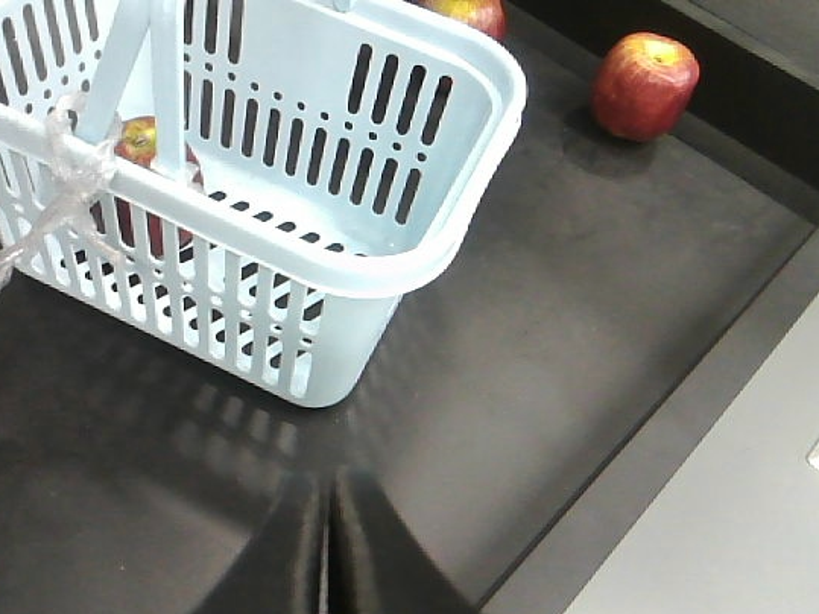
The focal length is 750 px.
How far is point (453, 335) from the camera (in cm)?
47.2
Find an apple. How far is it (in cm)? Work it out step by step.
Location: (646, 76)
Opposite edges: (600, 68), (686, 105)
Apparent size = √((686 − 600)² + (105 − 68)²) = 94 px
True size ≈ 7.2 cm
Distance from the camera = focal length × true size / apparent size = 750 × 7.2 / 94 = 57.4 cm
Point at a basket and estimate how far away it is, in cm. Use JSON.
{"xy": [350, 158], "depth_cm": 47.0}
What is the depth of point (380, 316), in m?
0.346
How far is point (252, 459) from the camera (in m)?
0.402
